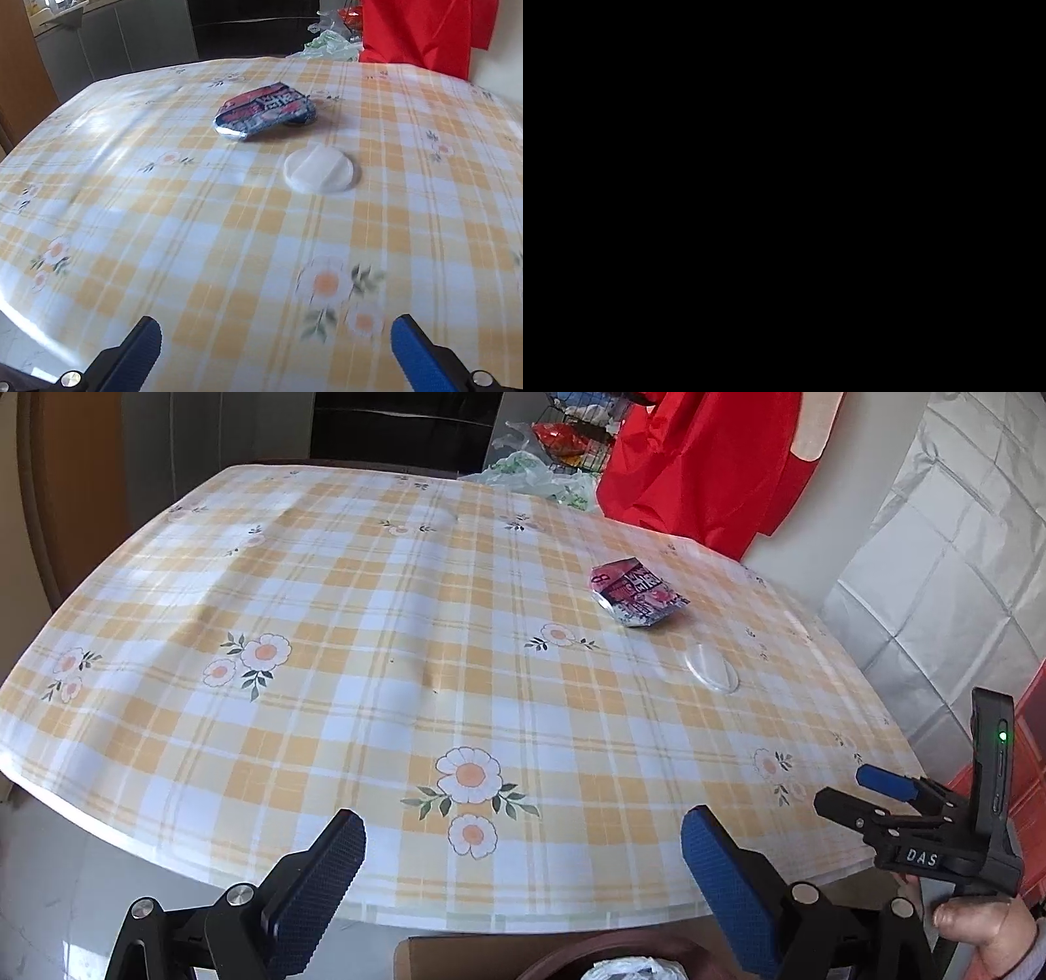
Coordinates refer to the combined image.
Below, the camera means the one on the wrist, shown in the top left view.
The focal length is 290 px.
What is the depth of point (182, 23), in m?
1.54
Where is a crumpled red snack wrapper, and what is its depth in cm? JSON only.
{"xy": [265, 116], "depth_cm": 30.1}
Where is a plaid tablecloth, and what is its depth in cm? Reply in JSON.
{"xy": [417, 230], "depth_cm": 21.9}
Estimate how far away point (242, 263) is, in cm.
21.2
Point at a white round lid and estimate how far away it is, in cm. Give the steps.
Position in the image: (320, 170)
Edge pixels: (283, 166), (359, 172)
Size in pixels = √((359 − 283)² + (172 − 166)²) = 76 px
True size ≈ 7.4 cm
Distance = focal length × true size / size in pixels = 290 × 7.4 / 76 = 28.2 cm
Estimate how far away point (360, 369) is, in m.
0.16
